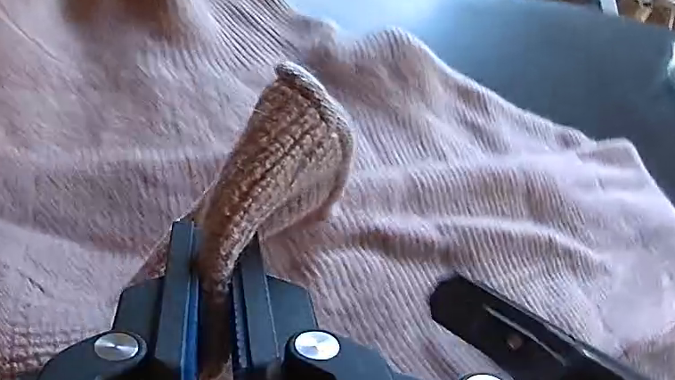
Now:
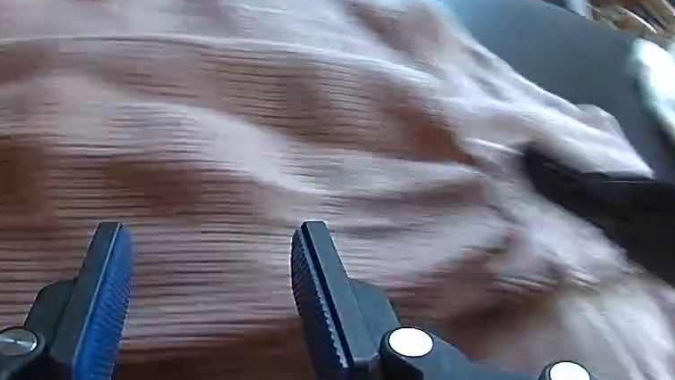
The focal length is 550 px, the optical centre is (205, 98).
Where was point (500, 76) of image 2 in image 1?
[497, 118]
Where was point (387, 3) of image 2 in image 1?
[355, 44]
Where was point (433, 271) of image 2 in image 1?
out of view
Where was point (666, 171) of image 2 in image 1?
out of view
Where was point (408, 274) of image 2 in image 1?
out of view
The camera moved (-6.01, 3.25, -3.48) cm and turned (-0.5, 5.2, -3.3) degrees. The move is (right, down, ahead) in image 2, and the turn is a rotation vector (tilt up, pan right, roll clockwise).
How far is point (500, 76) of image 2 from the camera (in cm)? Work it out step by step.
Match in image 1: (497, 118)
Lens distortion: too large to triangulate
Depth ~ 33.0 cm
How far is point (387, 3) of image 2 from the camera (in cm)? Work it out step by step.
Match in image 1: (355, 44)
Lens distortion: too large to triangulate
Depth ~ 33.6 cm
